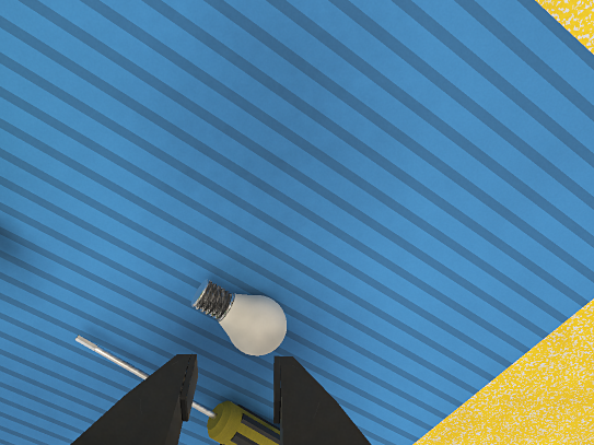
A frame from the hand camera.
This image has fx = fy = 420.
The end effector points straight at the screwdriver after shifting 11 mm left and 65 mm down.
Projected onto the approach axis, the distance from the fingertips to the screwdriver comes to 32 mm.
To face the bulb head-on, the hand should translate 2 mm right and 3 mm up.
Point column 590, row 56 lies to the gripper's right.
Projected onto the approach axis, the distance from the fingertips to the bulb comes to 25 mm.
